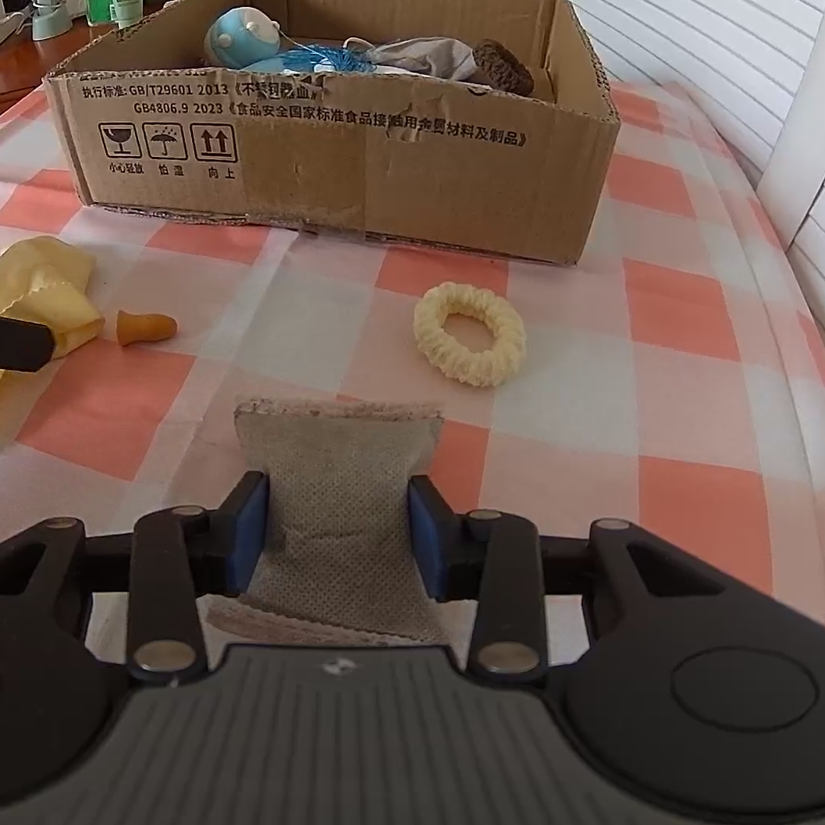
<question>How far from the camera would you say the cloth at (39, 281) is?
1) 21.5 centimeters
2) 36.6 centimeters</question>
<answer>1) 21.5 centimeters</answer>
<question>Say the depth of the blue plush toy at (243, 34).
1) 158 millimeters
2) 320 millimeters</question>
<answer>2) 320 millimeters</answer>
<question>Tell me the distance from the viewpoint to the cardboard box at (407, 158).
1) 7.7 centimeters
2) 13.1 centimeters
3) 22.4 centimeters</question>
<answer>3) 22.4 centimeters</answer>
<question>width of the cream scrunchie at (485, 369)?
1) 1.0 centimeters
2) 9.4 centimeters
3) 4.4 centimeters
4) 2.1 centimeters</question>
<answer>3) 4.4 centimeters</answer>
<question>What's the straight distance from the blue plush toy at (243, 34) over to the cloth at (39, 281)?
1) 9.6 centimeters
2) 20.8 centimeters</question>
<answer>2) 20.8 centimeters</answer>
